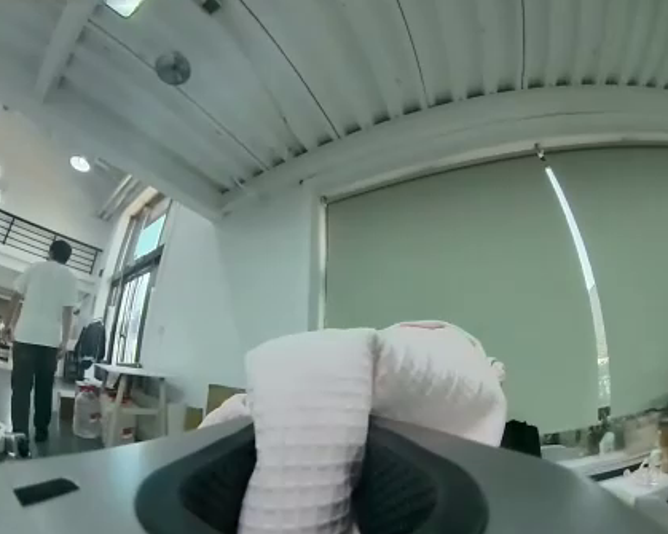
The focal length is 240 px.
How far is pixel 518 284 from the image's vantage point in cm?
128.7

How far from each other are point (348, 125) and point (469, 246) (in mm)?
1305

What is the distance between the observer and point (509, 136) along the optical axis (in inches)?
57.97

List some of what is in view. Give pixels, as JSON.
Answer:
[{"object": "window blind", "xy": [502, 298]}]

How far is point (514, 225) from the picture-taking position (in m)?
1.416

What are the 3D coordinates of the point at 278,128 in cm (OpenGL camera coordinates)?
(-43.6, 114.3, -182.2)

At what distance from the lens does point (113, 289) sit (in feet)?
14.611

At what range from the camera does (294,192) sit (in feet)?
6.935

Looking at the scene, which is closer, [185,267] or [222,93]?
[222,93]

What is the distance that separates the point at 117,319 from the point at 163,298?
275.1 centimetres

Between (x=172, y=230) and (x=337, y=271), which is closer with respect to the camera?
(x=337, y=271)

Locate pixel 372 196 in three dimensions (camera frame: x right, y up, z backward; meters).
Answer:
(0.318, 0.581, -1.974)

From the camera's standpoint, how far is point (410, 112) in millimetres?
1722

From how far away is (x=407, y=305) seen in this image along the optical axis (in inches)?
60.66

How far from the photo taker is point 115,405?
1.258 metres

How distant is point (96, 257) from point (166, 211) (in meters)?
3.520

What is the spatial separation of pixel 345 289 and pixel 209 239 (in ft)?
5.529

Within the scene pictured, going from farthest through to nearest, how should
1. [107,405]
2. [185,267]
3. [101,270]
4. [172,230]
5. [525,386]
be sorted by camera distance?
[101,270] → [172,230] → [185,267] → [107,405] → [525,386]
